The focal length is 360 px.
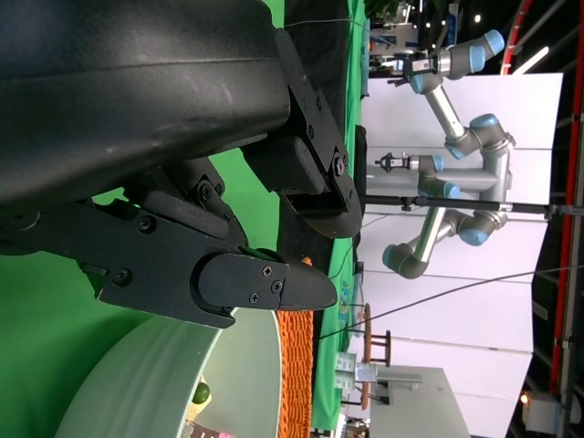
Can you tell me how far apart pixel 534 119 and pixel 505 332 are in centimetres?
124.3

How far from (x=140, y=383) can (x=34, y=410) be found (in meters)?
0.07

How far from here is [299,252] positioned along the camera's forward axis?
1.00 metres

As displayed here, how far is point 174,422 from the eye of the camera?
14.8 cm

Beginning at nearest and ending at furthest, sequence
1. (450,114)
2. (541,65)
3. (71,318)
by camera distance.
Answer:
(71,318), (450,114), (541,65)

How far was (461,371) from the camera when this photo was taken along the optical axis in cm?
220.1

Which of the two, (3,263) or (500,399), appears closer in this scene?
(3,263)

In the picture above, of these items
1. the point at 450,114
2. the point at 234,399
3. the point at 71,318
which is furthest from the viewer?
the point at 450,114

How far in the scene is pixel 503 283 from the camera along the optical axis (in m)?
2.13

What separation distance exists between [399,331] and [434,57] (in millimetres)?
1655

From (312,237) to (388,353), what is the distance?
2.034 ft

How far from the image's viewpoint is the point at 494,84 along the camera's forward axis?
75.72 inches

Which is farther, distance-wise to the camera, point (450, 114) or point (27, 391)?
point (450, 114)

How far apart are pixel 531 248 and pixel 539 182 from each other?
377 mm

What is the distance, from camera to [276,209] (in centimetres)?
62.8

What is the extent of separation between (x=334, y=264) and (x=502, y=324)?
165.6cm

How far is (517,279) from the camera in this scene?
2111mm

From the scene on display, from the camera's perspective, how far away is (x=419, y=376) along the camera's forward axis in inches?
63.27

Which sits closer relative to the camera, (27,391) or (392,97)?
(27,391)

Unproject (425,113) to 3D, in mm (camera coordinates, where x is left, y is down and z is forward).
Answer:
(-749, -622, 2082)

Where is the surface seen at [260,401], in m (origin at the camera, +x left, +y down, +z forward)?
(0.037, 0.182, 0.356)

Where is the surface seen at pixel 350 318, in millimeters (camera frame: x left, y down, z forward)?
(-199, 369, 1340)

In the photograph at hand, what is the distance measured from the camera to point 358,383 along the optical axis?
4.186 ft
